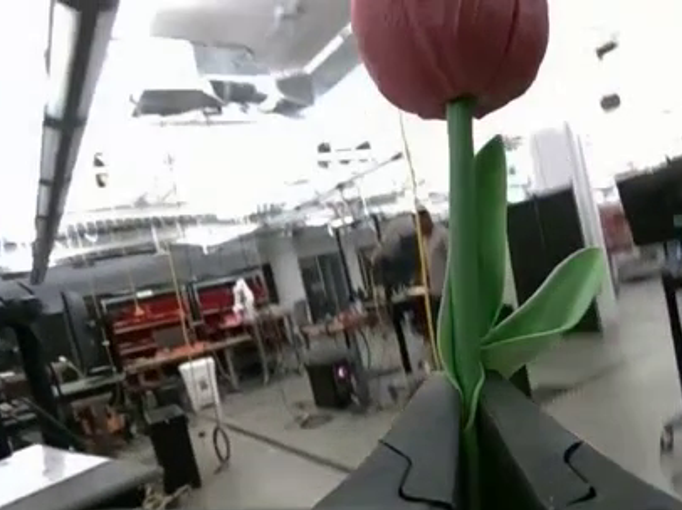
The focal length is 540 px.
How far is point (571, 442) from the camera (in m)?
0.074
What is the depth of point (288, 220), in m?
5.405
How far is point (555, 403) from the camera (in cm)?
405.7
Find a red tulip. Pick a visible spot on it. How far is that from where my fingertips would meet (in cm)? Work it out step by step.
Where the fingertips would meet: pixel (465, 397), depth ≈ 10.9 cm
Red tulip: pixel (447, 49), depth ≈ 9.5 cm
Ahead = object depth - fingertip depth = 9.5 - 10.9 = -1.4 cm
Right of the fingertips ≈ -0.4 cm
Down from the fingertips ≈ -6.4 cm
Distance = √(ahead² + right² + down²) = √((-1.4)² + (-0.4)² + (-6.4)²) = 6.6 cm
